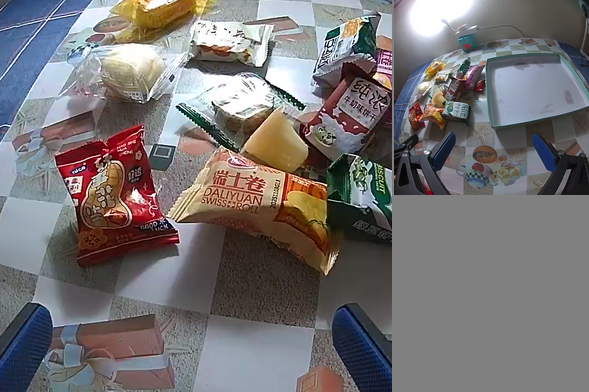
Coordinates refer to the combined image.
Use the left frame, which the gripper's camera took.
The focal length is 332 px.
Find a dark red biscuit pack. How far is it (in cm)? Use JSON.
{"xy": [351, 112], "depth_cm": 20.7}
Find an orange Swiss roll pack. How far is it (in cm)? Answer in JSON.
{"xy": [259, 204], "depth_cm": 18.5}
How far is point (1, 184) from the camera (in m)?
0.282
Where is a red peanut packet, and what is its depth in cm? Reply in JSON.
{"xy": [114, 196], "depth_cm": 21.2}
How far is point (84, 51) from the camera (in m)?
0.352
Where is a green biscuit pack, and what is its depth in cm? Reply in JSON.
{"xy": [380, 207], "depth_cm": 17.2}
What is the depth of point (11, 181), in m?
0.281
